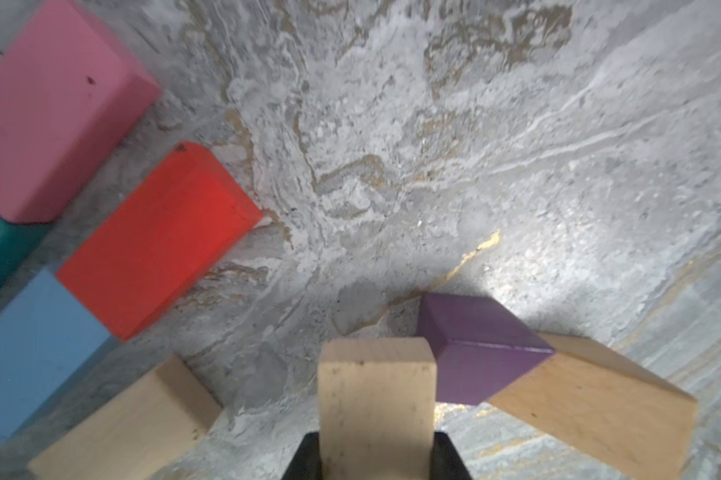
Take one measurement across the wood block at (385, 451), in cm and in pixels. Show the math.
Real span ≈ 2.8 cm
Edges: (320, 453), (430, 451)
Span in the image = √((430 - 320)² + (453 - 451)²) = 110 px
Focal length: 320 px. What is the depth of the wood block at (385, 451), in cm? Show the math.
Depth = focal length × real span / span in the image = 320 × 2.8 / 110 = 8.1 cm
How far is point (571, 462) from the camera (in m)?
0.134
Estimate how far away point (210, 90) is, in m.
0.106
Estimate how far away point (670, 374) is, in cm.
12.8
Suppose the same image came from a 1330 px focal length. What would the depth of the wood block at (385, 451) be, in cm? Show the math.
Depth = focal length × real span / span in the image = 1330 × 2.8 / 110 = 33.9 cm
